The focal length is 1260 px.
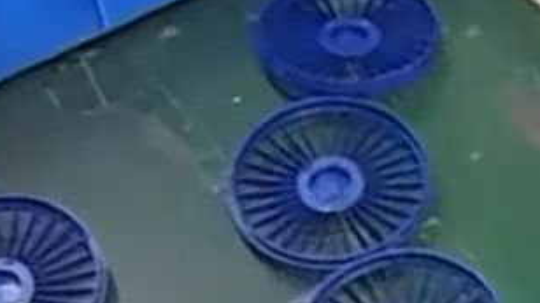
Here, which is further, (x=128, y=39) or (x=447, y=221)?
(x=128, y=39)

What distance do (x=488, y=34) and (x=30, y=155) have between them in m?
0.226

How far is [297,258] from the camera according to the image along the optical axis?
54.3cm

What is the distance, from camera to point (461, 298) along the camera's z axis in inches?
20.06

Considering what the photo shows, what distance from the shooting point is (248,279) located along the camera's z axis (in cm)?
61.4

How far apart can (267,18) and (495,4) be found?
0.114m

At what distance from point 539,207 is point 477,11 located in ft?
0.392

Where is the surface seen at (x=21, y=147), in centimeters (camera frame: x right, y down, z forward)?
(-11.6, -0.2, 60.8)

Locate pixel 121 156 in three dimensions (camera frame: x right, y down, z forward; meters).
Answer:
(-0.069, 0.002, 0.601)

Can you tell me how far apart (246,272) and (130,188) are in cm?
6.8

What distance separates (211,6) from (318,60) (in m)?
0.075

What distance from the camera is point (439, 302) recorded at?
0.511 m

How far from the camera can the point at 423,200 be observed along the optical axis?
54.9 cm

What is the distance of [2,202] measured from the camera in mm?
561

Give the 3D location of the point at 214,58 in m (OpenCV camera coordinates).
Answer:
(-0.027, -0.045, 0.619)

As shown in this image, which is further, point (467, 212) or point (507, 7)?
point (507, 7)

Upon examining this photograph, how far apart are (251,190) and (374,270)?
0.072m

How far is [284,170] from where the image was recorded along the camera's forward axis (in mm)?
566

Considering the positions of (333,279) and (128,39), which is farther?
(128,39)

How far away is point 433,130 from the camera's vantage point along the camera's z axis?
0.576 metres

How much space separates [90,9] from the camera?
620mm
